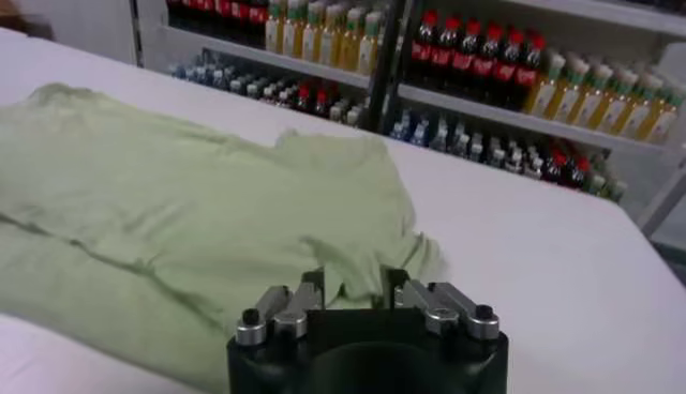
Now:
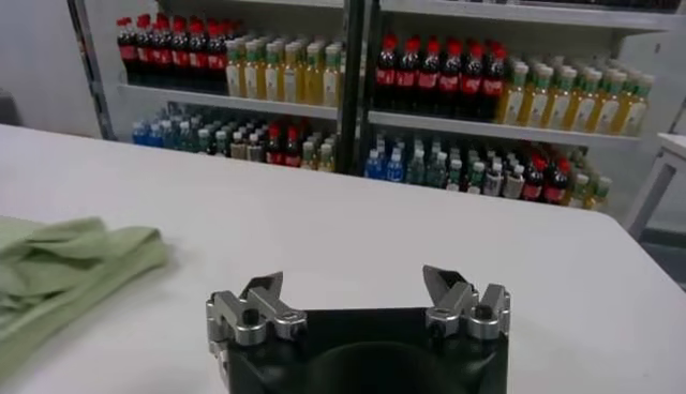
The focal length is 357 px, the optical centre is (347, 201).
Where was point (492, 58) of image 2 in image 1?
[530, 47]
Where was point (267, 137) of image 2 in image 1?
[296, 97]
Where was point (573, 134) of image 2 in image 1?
[598, 135]
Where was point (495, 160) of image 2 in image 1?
[516, 150]
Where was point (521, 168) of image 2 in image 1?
[540, 162]
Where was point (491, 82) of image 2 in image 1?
[525, 72]
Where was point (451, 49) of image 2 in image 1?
[491, 33]
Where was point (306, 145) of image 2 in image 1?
[333, 109]
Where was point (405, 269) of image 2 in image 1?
[423, 219]
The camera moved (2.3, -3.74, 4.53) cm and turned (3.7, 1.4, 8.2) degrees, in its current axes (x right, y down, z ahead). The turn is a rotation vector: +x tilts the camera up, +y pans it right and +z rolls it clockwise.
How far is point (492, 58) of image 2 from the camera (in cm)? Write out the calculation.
Same point in image 1: (530, 47)
Lens distortion: small
Corrected for the turn = (530, 47) rotated by (-3.7, -1.4, -8.2) degrees = (493, 52)
Parallax in y = 52 − 58 = -6 px, too small to triangulate
Depth by eye ≈ 113.8 cm
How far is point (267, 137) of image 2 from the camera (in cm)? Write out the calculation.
Same point in image 1: (296, 97)
Lens distortion: small
Corrected for the turn = (296, 97) rotated by (-3.7, -1.4, -8.2) degrees = (275, 130)
Parallax in x = 275 − 267 = 8 px, too small to triangulate
Depth by eye ≈ 141.0 cm
